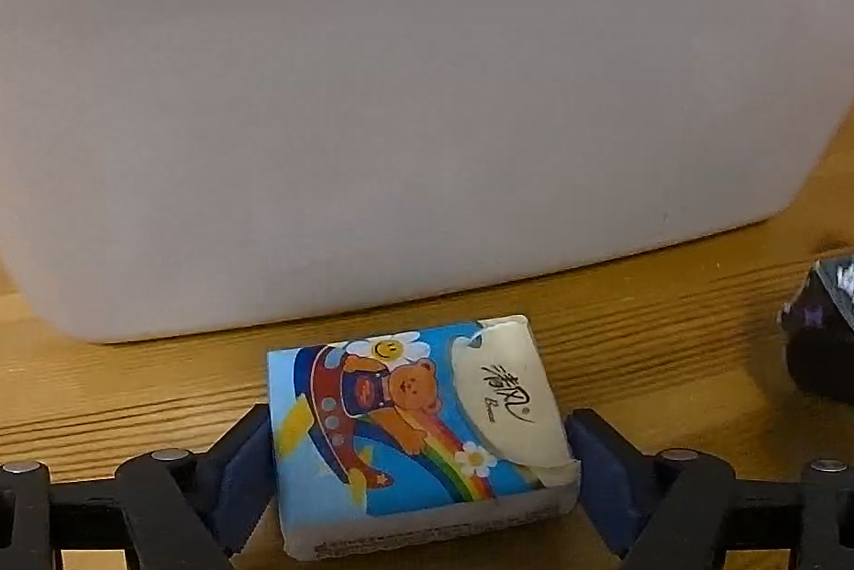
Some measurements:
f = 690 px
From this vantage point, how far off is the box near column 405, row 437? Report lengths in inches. Approximately 5.2 in.
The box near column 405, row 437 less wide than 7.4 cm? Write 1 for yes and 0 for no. 1
